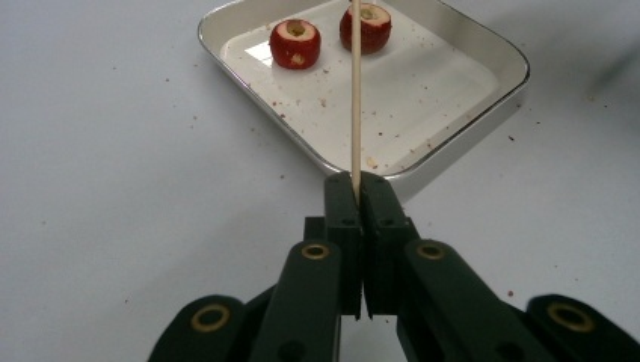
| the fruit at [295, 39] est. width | 29 millimetres |
